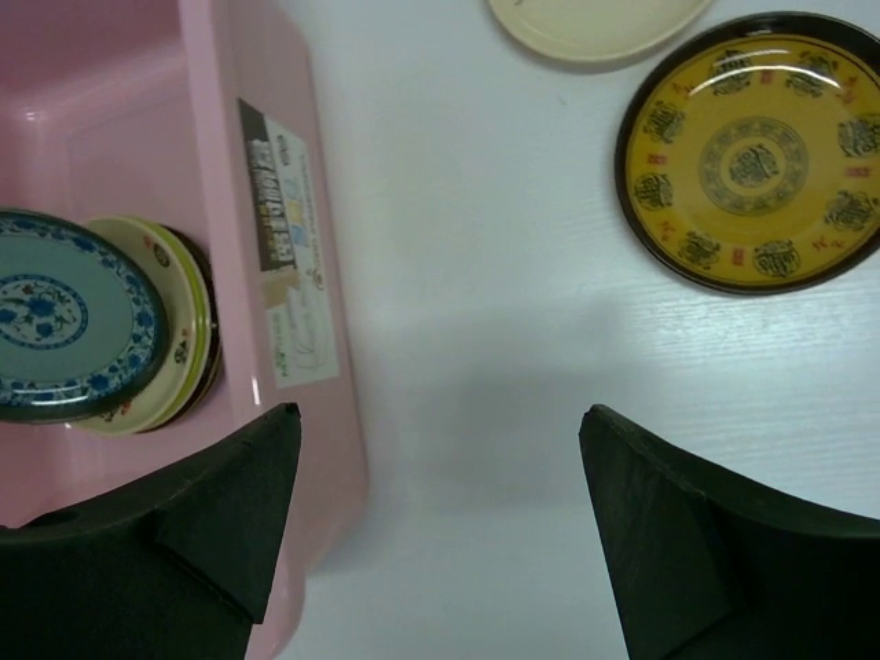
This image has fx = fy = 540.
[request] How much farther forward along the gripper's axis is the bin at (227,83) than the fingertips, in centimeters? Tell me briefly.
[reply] 15.8 centimeters or so.
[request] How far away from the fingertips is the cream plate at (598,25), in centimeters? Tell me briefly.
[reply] roughly 27.6 centimeters
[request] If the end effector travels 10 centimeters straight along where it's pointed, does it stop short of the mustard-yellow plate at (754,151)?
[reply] yes
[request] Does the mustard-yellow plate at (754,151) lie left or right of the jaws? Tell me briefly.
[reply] Right, judging by the image.
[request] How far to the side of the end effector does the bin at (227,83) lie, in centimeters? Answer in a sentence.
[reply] It's 9.4 centimeters left.
